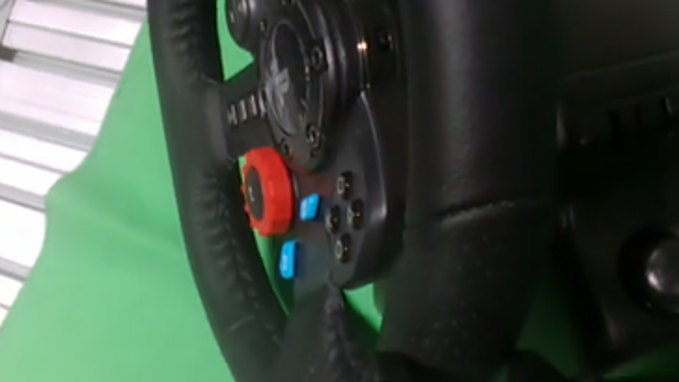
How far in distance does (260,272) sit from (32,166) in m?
0.24

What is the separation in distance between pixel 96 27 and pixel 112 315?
0.19 metres

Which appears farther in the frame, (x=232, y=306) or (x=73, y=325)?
(x=73, y=325)

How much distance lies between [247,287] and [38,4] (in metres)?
0.31

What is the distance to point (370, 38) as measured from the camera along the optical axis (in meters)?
0.20

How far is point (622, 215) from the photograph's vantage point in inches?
10.59

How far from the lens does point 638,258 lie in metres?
0.27

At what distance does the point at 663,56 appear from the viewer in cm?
27.8

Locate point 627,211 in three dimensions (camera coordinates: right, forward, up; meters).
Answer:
(0.091, 0.270, -0.006)

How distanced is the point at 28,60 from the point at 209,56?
0.25 m

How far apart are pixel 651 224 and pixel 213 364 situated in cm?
26.8

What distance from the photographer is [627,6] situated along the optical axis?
0.908 feet

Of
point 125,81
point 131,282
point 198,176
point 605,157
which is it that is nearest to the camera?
point 605,157

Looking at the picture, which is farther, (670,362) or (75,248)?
(75,248)

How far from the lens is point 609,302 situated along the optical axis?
26.6cm

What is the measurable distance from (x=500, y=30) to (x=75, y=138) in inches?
16.97

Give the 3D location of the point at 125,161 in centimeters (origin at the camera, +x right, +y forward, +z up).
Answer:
(-13.1, 51.1, 1.8)

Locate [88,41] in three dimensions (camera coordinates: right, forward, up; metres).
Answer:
(-0.165, 0.548, 0.098)

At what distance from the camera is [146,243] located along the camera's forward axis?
0.49m

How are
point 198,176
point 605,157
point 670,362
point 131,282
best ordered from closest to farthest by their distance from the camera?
point 605,157, point 670,362, point 198,176, point 131,282

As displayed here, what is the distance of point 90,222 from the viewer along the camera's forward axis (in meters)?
0.51

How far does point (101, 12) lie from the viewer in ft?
1.80

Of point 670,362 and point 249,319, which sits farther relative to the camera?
point 249,319
